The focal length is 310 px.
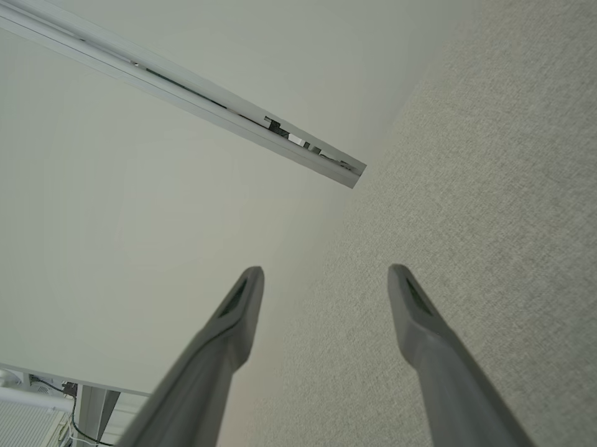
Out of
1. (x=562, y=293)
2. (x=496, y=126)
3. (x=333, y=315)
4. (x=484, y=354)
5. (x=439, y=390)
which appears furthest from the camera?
(x=333, y=315)

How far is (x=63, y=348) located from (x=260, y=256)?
0.68m

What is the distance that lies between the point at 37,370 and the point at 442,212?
125.5 cm

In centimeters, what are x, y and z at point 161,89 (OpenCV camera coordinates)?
(-26.5, -26.0, 63.8)

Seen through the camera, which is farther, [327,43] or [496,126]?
[327,43]

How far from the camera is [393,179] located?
1.011 ft

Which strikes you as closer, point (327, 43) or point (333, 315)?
point (333, 315)

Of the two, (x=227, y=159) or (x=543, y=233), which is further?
(x=227, y=159)

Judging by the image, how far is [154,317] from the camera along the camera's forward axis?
2.934 ft

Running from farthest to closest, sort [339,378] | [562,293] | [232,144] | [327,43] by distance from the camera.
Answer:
[232,144]
[327,43]
[339,378]
[562,293]

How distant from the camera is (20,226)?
750 mm

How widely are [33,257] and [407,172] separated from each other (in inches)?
36.13

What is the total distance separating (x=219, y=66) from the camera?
2.039 feet

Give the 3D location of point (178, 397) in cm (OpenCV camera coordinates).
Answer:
(-2.4, 3.5, 6.0)

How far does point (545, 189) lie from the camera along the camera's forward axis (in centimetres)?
15.1

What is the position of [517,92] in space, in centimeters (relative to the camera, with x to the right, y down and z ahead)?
(14.5, -8.7, 19.7)

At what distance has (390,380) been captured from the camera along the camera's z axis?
195 mm

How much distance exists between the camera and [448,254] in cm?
19.4

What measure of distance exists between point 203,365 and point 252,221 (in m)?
0.71

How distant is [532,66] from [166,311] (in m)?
0.94

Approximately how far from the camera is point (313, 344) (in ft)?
1.05

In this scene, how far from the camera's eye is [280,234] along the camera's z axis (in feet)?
2.58

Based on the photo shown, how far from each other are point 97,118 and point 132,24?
0.19 m
